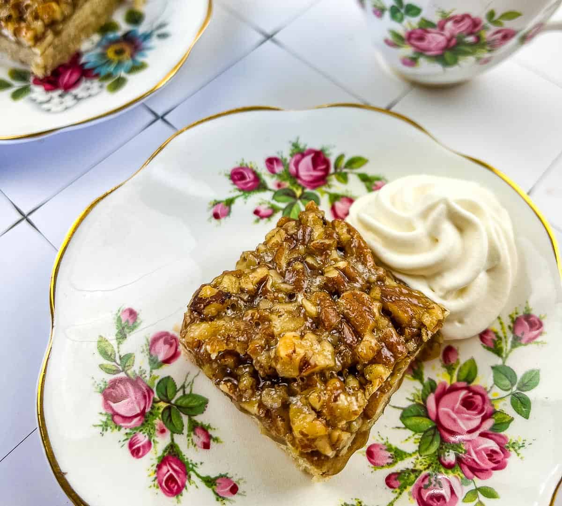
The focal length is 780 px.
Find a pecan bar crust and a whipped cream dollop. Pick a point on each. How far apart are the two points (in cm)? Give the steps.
Pecan bar crust: at (308, 336), depth ≈ 20.2 cm
Whipped cream dollop: at (443, 246), depth ≈ 23.0 cm
Gap across the image ≈ 4.7 cm
Depth gap = 23.0 − 20.2 = 2.8 cm
Total distance = √(gap across the image² + depth gap²) = √(4.7² + 2.8²) = 5.5 cm
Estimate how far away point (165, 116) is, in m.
0.28
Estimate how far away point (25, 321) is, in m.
0.24
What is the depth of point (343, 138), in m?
0.26
